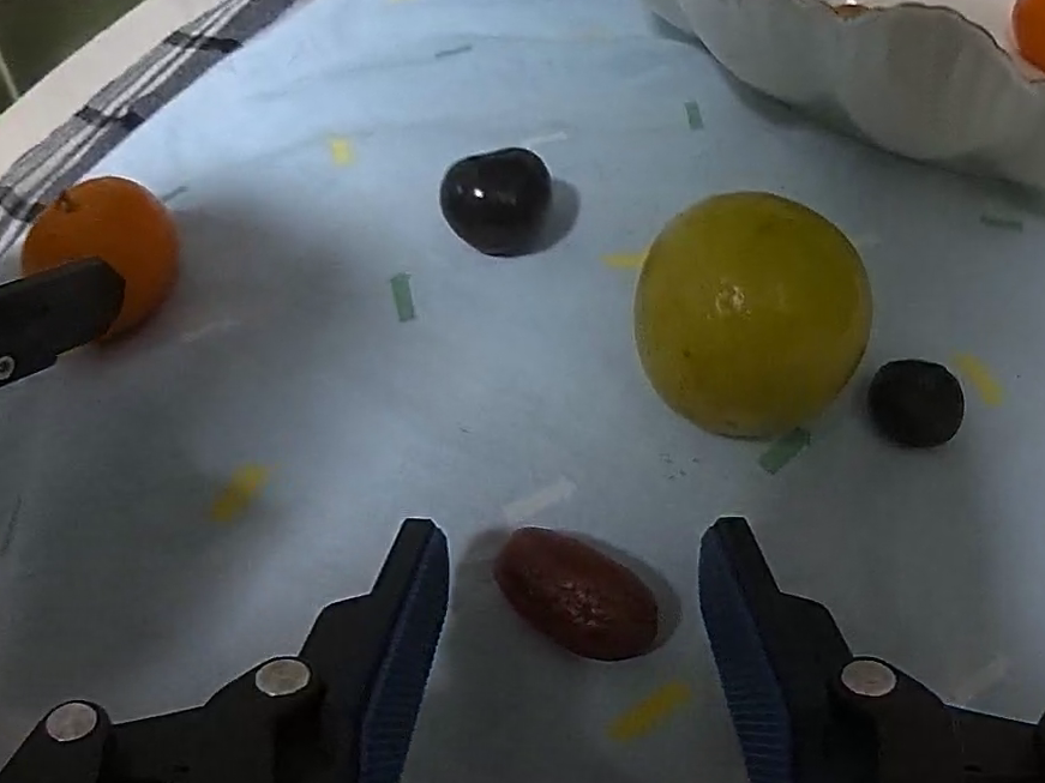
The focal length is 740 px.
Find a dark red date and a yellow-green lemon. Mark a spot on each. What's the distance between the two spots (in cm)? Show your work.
Dark red date: pixel (578, 592), depth ≈ 12.0 cm
Yellow-green lemon: pixel (752, 329), depth ≈ 12.8 cm
Difference across the image ≈ 5.4 cm
Depth difference = 12.8 - 12.0 = 0.8 cm
Straight-line distance = sqrt(difference across the image^2 + depth difference^2) = sqrt(5.4^2 + 0.8^2) = 5.5 cm
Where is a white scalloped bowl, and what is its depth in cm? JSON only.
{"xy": [924, 101], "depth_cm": 16.3}
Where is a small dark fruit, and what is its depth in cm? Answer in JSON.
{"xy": [918, 401], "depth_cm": 14.6}
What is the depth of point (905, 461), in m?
0.147
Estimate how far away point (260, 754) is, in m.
0.062
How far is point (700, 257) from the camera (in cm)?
13.4
